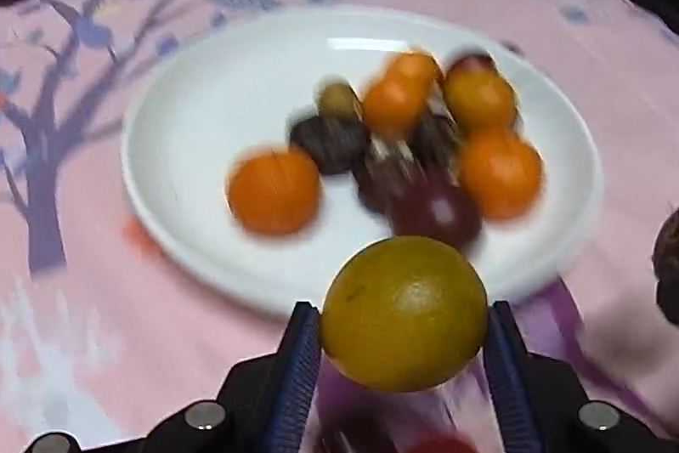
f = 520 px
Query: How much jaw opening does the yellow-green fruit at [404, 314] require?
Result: Roughly 36 mm.
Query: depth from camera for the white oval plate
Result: Maybe 303 mm.
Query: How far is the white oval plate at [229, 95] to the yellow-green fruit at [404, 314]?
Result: Estimated: 239 mm.
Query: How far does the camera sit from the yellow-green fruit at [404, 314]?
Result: 104 mm.
